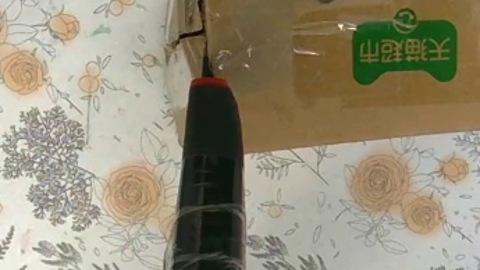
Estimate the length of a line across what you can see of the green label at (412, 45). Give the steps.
True span ≈ 4.1 cm
Endpoints: (354, 47), (457, 44)
Apparent span = √((457 - 354)² + (47 - 44)²) = 103 px
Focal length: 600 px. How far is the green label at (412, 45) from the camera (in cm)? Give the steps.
Depth = focal length × true span / apparent span = 600 × 4.1 / 103 = 23.9 cm
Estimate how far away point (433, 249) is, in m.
0.44
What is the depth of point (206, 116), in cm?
17.3
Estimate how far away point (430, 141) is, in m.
0.42
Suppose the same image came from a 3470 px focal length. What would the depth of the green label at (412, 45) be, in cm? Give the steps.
Depth = focal length × true span / apparent span = 3470 × 4.1 / 103 = 138.1 cm
